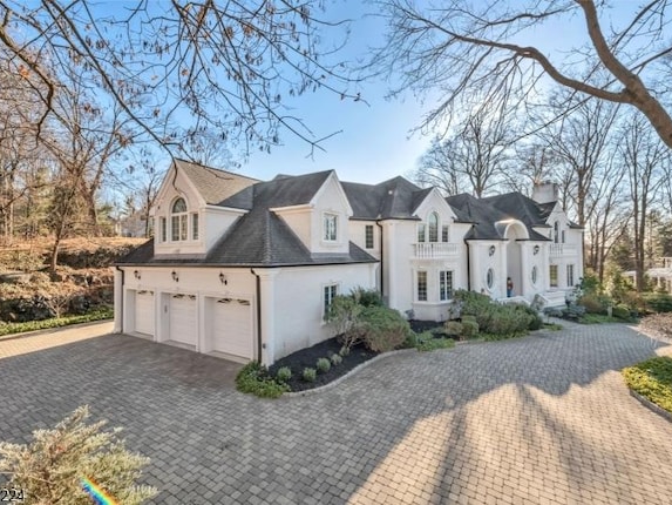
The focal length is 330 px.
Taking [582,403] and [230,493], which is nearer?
[230,493]

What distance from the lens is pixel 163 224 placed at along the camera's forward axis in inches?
590

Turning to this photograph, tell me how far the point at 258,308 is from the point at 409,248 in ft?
35.6

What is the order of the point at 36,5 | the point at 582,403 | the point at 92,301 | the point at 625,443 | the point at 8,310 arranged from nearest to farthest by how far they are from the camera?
the point at 36,5 < the point at 625,443 < the point at 582,403 < the point at 8,310 < the point at 92,301

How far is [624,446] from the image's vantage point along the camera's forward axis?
283 inches

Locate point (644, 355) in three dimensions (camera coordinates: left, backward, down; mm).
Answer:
(-13299, -14074, 4417)

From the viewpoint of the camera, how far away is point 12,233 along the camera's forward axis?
25.9 metres

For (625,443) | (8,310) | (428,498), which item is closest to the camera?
(428,498)

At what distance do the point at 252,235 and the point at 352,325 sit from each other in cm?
540

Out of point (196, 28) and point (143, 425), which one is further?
point (143, 425)

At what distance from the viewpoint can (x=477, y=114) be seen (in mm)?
7609

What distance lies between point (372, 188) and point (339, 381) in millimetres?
14356

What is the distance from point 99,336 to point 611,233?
43707mm

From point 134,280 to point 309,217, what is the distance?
9026 millimetres

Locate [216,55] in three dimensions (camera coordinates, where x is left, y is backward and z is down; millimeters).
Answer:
(1567, -4313, -2578)

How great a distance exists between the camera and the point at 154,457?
264 inches

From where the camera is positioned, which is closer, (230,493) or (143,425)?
(230,493)

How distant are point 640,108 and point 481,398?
7783mm

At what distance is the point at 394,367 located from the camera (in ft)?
39.6

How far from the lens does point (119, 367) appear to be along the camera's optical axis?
11.6 meters

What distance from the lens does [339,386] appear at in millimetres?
10314

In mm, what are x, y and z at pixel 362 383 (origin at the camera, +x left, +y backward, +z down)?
(-871, -10544, 4197)

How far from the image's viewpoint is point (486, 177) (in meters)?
33.3
